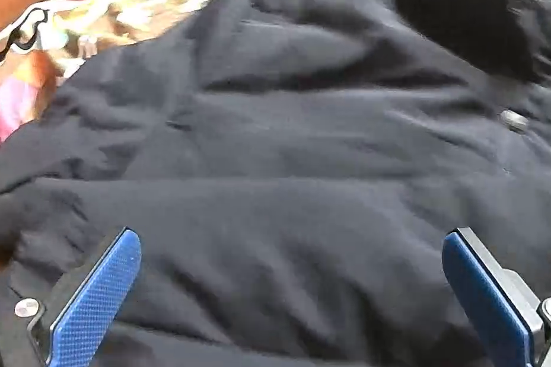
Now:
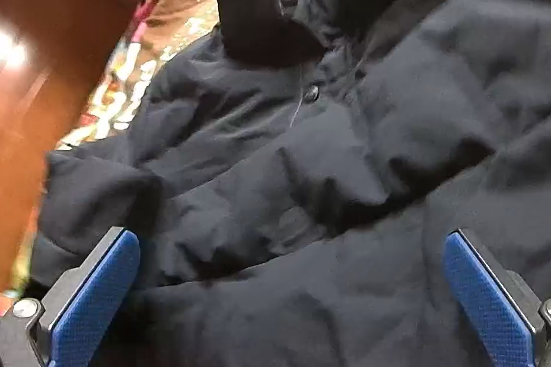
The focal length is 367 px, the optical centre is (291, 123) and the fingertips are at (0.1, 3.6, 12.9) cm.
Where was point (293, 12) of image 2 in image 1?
[519, 16]
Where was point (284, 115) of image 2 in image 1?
[492, 133]
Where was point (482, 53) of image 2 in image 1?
out of view
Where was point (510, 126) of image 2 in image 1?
out of view
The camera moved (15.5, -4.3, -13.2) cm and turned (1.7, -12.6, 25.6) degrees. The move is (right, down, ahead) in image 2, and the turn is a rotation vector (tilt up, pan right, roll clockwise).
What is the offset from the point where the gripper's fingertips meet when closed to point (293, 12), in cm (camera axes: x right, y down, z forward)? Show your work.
Same point in image 1: (519, 16)
Lens distortion: too large to triangulate
Estimated depth ≈ 31.4 cm
Right of the camera ≈ 0.2 cm
Down from the camera ≈ -9.9 cm
From the fingertips = (right, down, depth) − fingertips = (0.2, -9.9, 31.4) − (0.1, 3.6, 12.9) = (0.1, -13.5, 18.5) cm
Between the fingers? no
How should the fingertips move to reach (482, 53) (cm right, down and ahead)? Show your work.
Same point in image 1: out of view, so can't triangulate
Estimated depth ≈ 17.1 cm
Right of the camera ≈ 10.0 cm
Down from the camera ≈ -3.7 cm
From the fingertips = (right, down, depth) − fingertips = (10.0, -3.7, 17.1) − (0.1, 3.6, 12.9) = (9.9, -7.3, 4.2) cm
Between the fingers? no
